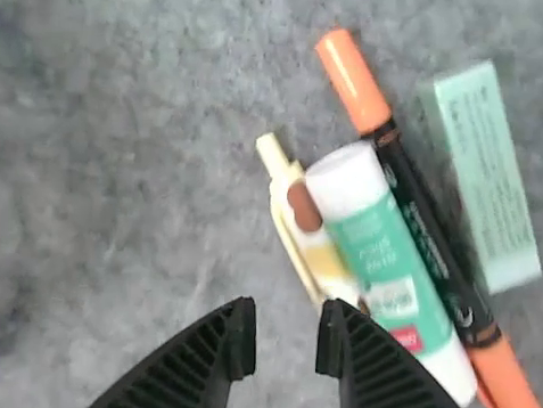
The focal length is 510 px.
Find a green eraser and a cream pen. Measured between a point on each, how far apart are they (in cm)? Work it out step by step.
Green eraser: at (466, 120), depth ≈ 13.9 cm
Cream pen: at (314, 256), depth ≈ 15.1 cm
Difference across the image ≈ 5.5 cm
Depth difference = 15.1 − 13.9 = 1.2 cm
Straight-line distance = √(difference across the image² + depth difference²) = √(5.5² + 1.2²) = 5.6 cm
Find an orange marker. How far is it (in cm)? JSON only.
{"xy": [507, 396], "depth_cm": 15.8}
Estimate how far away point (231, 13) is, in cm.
14.1
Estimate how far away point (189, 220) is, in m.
0.155
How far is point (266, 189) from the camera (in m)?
0.154
